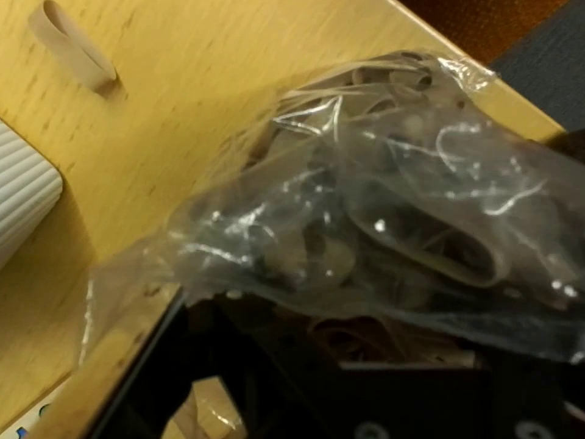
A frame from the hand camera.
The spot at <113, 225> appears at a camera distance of 11.4 inches.
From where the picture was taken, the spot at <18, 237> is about 9.4 inches away.
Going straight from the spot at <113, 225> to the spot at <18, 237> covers 2.4 inches.
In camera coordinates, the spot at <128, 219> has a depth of 11.3 inches.
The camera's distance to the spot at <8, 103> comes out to 10.1 inches.
